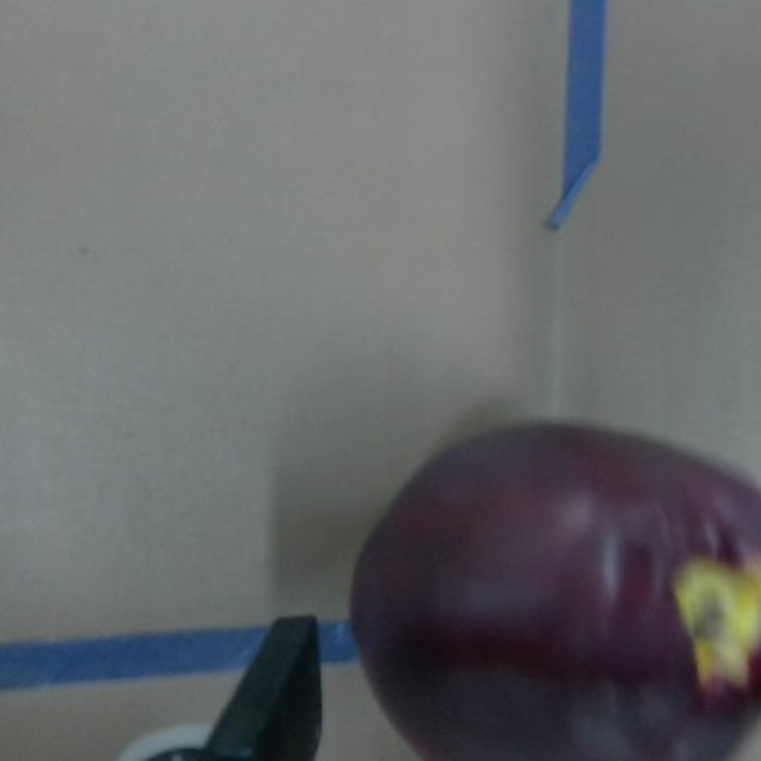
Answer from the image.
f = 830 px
In the wrist camera view, aligning the jaws with the dark purple apple takes a move of 0 centimetres right and 1 centimetre up.
